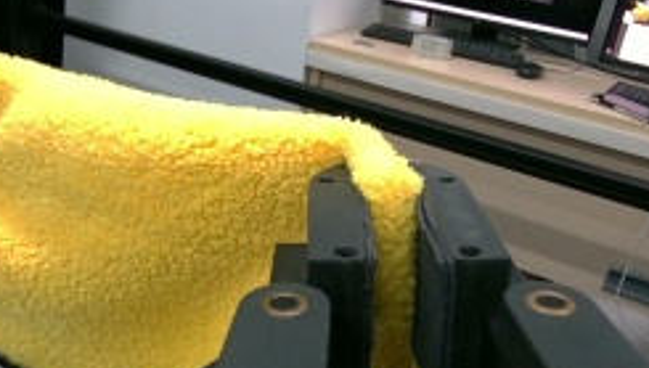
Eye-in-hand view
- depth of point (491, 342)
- 7.7 cm
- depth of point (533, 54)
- 165.3 cm
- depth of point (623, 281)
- 126.4 cm
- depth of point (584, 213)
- 126.7 cm
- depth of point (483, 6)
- 161.4 cm
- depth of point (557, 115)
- 118.8 cm
